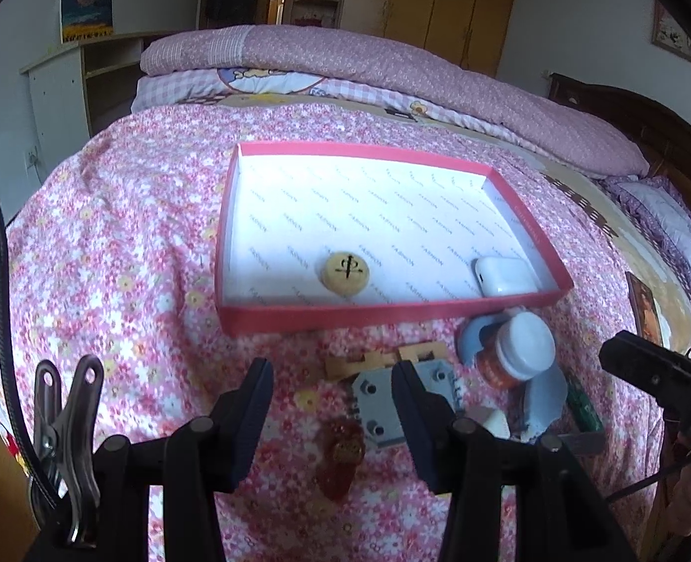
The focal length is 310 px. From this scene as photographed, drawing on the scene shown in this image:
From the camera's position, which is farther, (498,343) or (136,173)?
(136,173)

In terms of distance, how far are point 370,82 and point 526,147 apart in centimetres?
54.8

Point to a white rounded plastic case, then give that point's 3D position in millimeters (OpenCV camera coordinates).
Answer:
(505, 277), at (125, -4, 216)

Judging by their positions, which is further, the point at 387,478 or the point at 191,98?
the point at 191,98

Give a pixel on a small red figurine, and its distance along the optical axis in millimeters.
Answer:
(341,456), 139 millimeters

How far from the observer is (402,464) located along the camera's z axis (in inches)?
5.54

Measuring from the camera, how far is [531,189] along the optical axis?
1.491 ft

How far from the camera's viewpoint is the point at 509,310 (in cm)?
20.1

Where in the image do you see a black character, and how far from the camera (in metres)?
(346, 267), 0.198 metres

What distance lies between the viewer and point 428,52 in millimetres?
715

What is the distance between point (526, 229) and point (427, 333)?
0.578 feet

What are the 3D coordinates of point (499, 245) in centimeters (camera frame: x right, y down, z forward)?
(15.0, -3.5, 27.0)

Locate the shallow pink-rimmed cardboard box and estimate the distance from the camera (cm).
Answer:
(393, 319), 18.5 cm

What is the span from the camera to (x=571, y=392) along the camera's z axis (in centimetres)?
18.1

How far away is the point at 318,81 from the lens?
655mm

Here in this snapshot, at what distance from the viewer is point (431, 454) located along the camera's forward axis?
0.228 feet

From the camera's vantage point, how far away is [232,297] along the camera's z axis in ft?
0.59

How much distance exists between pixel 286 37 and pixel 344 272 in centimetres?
75.1

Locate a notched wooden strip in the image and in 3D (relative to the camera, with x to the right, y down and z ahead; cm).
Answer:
[378,360], at (1.9, 4.5, 16.8)

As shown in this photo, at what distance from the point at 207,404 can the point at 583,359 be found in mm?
301

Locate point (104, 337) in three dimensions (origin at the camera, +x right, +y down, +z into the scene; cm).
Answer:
(-14.8, 3.4, 14.3)

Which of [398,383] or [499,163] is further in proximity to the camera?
[499,163]
